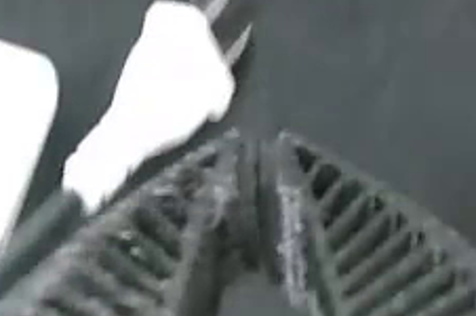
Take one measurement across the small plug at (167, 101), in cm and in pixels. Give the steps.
Real size ≈ 2.0 cm
Edge pixels: (121, 77), (205, 122)
Size in pixels = √((205 - 121)² + (122 - 77)²) = 95 px
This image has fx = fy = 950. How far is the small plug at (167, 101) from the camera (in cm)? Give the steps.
Distance from the camera = focal length · real size / size in pixels = 950 · 2.0 / 95 = 20.0 cm
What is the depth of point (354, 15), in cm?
22.5
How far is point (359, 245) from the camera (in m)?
0.109
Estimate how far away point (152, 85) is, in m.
0.194
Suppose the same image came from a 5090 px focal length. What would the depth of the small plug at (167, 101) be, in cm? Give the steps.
Distance from the camera = focal length · real size / size in pixels = 5090 · 2.0 / 95 = 107.2 cm
